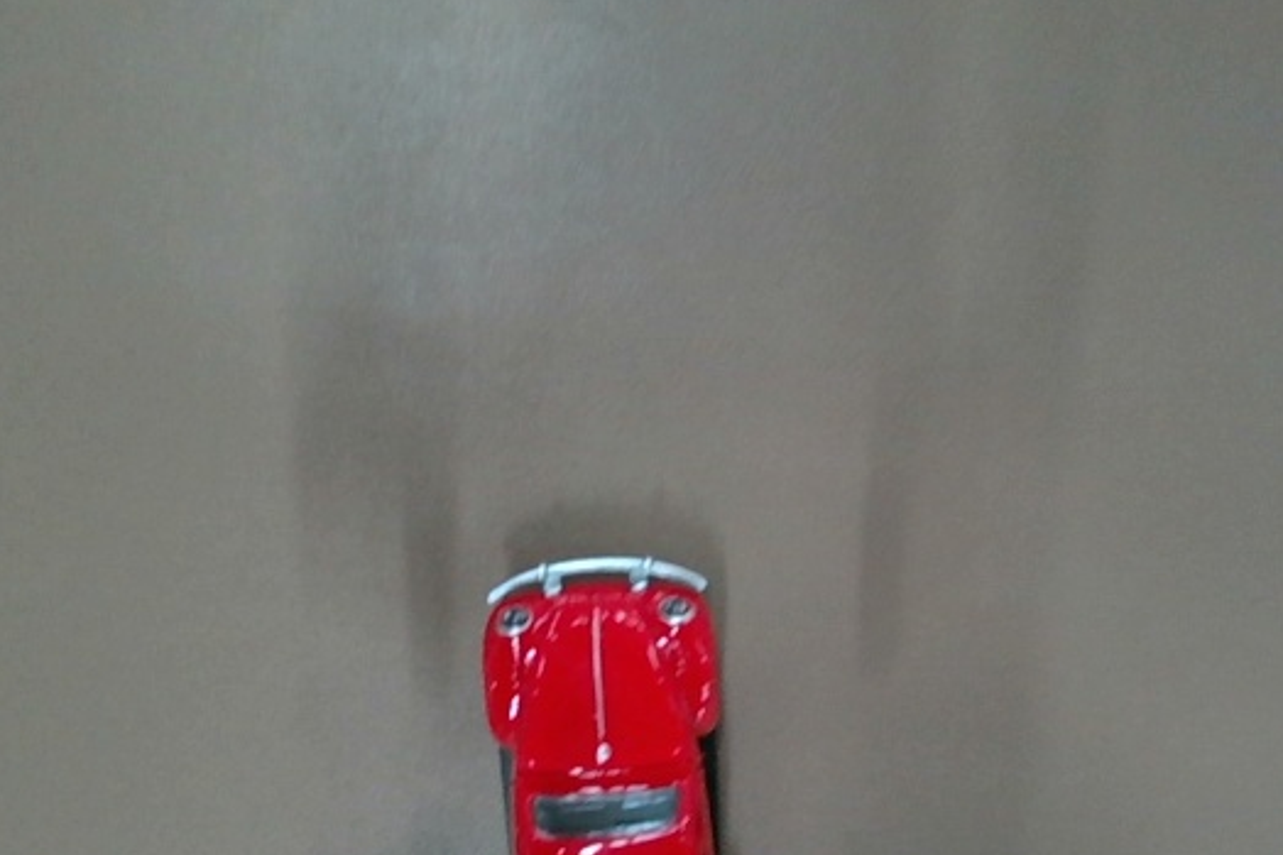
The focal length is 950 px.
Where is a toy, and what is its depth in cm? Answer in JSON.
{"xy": [601, 841], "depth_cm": 17.2}
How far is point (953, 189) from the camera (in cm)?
18.9
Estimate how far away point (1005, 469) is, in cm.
19.7
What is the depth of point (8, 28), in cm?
17.6
